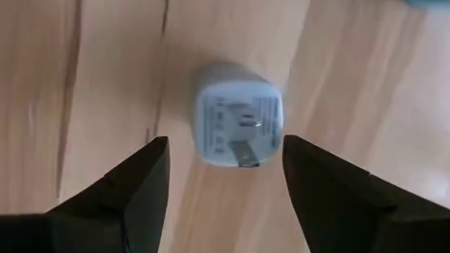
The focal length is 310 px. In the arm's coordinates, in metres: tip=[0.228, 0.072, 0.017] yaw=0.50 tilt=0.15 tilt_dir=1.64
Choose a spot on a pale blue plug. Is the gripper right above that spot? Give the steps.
Pale blue plug: at (239, 116)
Going straight down, the gripper lands at: (234, 148)
Error right in the picture ≈ 0.001 m
Error up in the picture ≈ 0.012 m
Picture right, in the arm's axes = (cos(yaw), sin(yaw)) = (cos(0.50), sin(0.50)) = (0.878, 0.479)
Picture up, in the arm's axes = (-sin(yaw), cos(yaw)) = (-0.479, 0.878)
Move = error right * picture right + error up * picture up = 0.001 * (0.878, 0.479) + 0.012 * (-0.479, 0.878) = (-0.005, 0.011) m
New position = tip + move = (0.228, 0.072) + (-0.005, 0.011) = (0.223, 0.083) m
Distance to move = sqrt((-0.005)^2 + 0.011^2) = 0.012 m
Lined up (within 0.02 m)? 0.012 < 0.02, so yes
